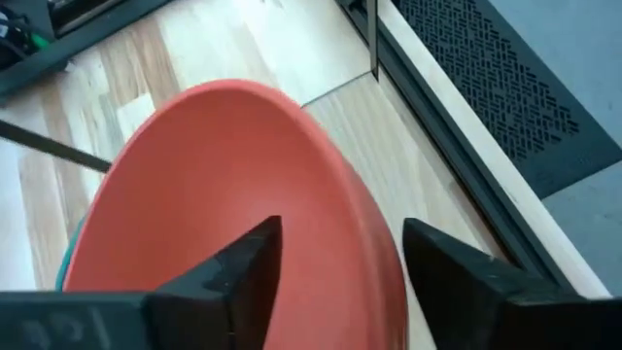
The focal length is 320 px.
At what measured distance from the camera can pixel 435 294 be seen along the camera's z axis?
84mm

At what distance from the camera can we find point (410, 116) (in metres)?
0.261

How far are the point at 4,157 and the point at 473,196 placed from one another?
503 millimetres

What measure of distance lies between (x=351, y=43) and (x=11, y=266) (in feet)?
1.375

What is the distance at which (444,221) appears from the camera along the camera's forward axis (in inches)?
8.86

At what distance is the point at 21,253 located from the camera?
330 millimetres

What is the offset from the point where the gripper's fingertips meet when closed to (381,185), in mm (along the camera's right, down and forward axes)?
(40, -13, 131)

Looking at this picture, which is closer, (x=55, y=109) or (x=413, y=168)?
(x=413, y=168)

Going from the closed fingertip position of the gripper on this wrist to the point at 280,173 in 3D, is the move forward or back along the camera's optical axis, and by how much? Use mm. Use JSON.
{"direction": "forward", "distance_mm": 39}

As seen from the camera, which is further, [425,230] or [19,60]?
[19,60]

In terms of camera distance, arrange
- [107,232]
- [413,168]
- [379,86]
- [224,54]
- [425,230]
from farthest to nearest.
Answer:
[224,54], [379,86], [413,168], [107,232], [425,230]

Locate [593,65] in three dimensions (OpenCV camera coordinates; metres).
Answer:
(0.912, -0.367, 1.029)

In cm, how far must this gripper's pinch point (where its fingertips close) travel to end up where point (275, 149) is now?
5.3

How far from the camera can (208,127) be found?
0.144 m

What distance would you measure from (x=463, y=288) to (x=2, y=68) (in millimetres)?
535

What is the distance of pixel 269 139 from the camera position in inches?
5.50

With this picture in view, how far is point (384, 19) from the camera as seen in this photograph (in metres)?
0.298

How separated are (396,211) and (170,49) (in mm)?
311

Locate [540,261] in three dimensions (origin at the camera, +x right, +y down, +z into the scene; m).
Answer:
(0.158, 0.058, 0.219)

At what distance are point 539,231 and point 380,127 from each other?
0.138m

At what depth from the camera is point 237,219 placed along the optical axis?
0.163 meters

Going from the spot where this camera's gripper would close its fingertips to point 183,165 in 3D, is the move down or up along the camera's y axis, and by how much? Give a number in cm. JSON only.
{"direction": "up", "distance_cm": 2.4}

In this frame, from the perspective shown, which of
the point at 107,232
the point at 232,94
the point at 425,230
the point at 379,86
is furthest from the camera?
the point at 379,86

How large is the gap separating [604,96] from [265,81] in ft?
3.899

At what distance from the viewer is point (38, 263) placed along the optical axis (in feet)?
1.056

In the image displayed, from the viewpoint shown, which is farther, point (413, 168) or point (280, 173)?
point (413, 168)

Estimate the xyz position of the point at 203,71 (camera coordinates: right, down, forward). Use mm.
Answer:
(-121, -115, 343)
